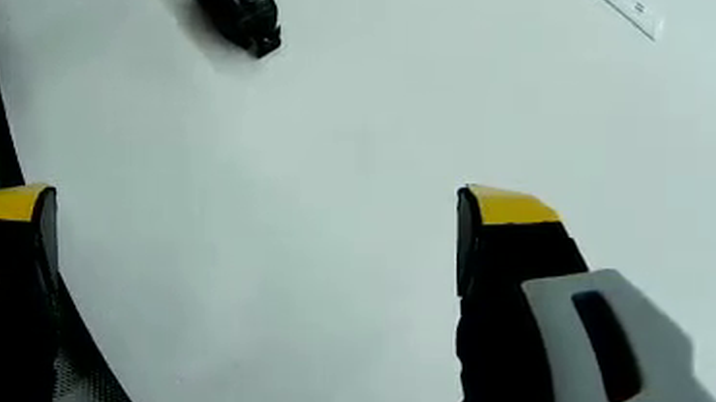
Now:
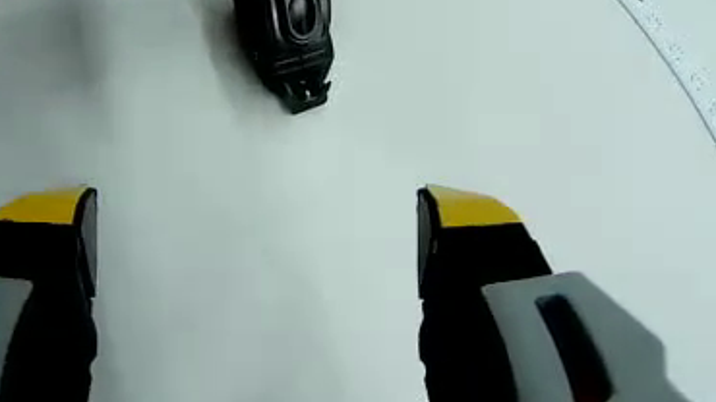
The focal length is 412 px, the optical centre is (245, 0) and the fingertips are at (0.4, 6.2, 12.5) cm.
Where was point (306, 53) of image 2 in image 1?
[258, 8]
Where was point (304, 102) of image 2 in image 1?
[265, 47]
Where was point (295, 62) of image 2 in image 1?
[251, 18]
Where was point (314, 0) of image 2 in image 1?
out of view
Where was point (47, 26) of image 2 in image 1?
[42, 45]
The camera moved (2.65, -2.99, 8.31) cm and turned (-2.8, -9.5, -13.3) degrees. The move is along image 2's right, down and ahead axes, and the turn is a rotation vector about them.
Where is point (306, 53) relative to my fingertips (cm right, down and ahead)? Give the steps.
Match in image 1: (258, 8)
Lens distortion: small
With the camera's turn undone = (258, 8) rotated by (2.8, 9.5, 13.3) degrees = (327, -1)
Shift in y = -1 - 53 = -54 px
Pixels from centre = -1 - 0 = -1 px
Depth = (focal length * move down - pixels from centre * move ahead) / shift = (412 * (-2.99) - (-1) * 8.31) / (-54) = (-1231.88 - (-8.31)) / (-54) = -1223.57 / (-54) = 22.7 cm
Right of the camera = (x - centre x) * depth / focal length = (306 - 245) * 22.7 / 412 = 3.4 cm
Down from the camera = (y - centre y) * depth / focal length = (53 - 0) * 22.7 / 412 = 2.9 cm
Offset = (right, down, depth) - fingertips = (3.4, 2.9, 22.7) - (0.4, 6.2, 12.5) = (3.0, -3.3, 10.2) cm
Between the fingers? no
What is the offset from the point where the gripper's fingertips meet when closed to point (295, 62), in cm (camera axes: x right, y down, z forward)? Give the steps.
Match in image 1: (251, 18)
Lens distortion: small
With the camera's turn undone = (251, 18) rotated by (2.8, 9.5, 13.3) degrees = (317, 7)
Shift in y = 7 - 62 = -55 px
Pixels from centre = 7 - 0 = 7 px
Depth = (focal length * move down - pixels from centre * move ahead) / shift = (412 * (-2.99) - 7 * 8.31) / (-55) = (-1231.88 - 58.17) / (-55) = -1290.05 / (-55) = 23.5 cm
Right of the camera = (x - centre x) * depth / focal length = (295 - 245) * 23.5 / 412 = 2.9 cm
Down from the camera = (y - centre y) * depth / focal length = (62 - 0) * 23.5 / 412 = 3.5 cm
Offset = (right, down, depth) - fingertips = (2.9, 3.5, 23.5) - (0.4, 6.2, 12.5) = (2.5, -2.7, 11.0) cm
Between the fingers? no
